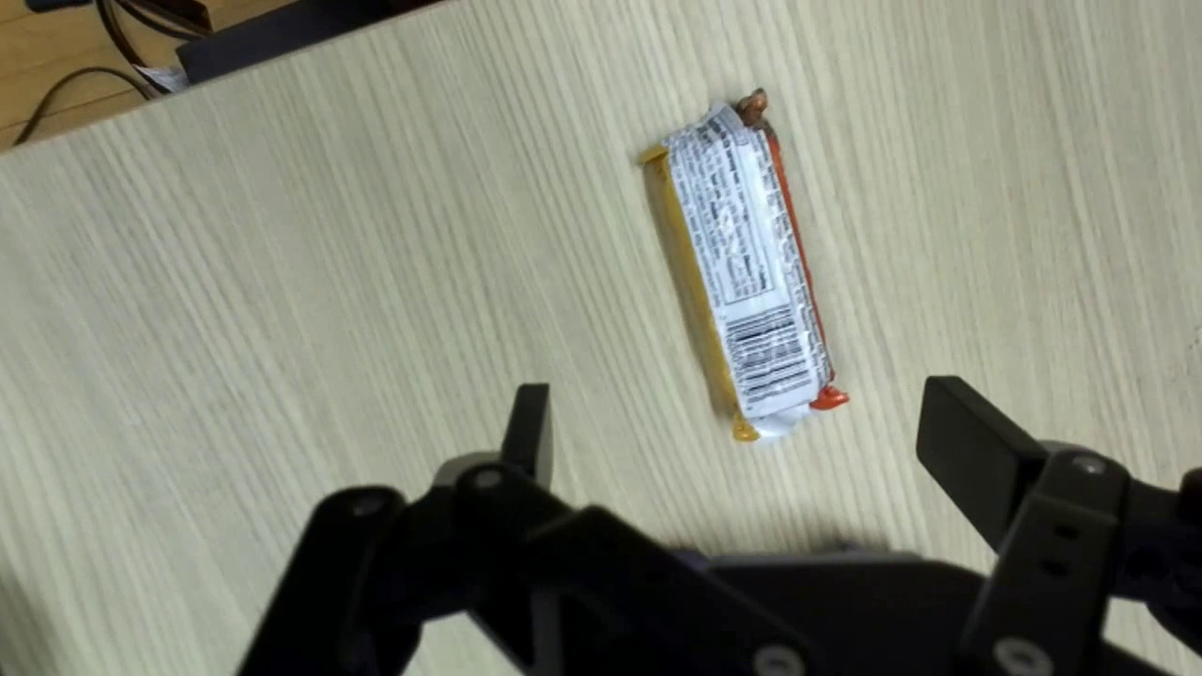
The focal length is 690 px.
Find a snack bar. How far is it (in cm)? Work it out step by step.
Location: (746, 263)
Opposite edges: (700, 120), (790, 425)
Size in pixels = √((790 - 700)² + (425 - 120)²) = 318 px
True size ≈ 11.9 cm
Distance from the camera = focal length × true size / size in pixels = 690 × 11.9 / 318 = 25.8 cm
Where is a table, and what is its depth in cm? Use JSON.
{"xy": [330, 281], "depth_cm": 25.1}
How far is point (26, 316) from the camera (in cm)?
24.4
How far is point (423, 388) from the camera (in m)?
0.26
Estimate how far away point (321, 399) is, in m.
0.26
